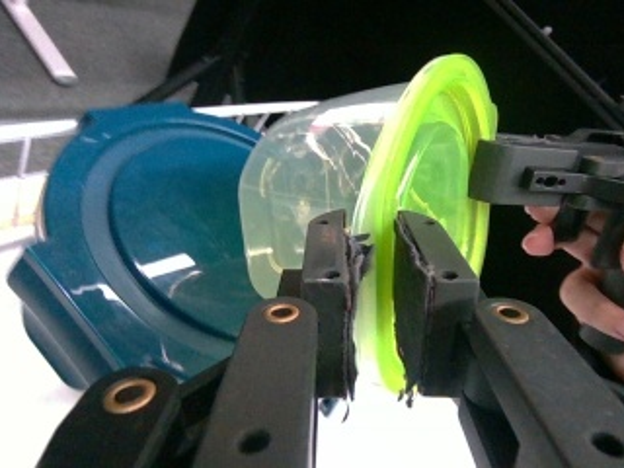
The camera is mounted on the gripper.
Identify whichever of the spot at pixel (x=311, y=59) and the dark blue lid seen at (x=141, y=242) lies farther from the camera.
The spot at pixel (x=311, y=59)

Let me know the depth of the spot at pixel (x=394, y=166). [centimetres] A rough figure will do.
10 cm

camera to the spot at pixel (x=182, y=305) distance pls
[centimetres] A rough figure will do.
14 cm

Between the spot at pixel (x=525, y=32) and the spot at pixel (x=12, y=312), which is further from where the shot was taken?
The spot at pixel (x=525, y=32)

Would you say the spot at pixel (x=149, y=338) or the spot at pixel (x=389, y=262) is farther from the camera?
The spot at pixel (x=149, y=338)

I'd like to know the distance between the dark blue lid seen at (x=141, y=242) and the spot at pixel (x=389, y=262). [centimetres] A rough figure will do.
9 cm

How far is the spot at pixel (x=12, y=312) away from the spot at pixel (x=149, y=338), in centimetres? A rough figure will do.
29 cm

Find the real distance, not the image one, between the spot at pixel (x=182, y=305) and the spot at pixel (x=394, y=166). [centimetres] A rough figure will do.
8 cm

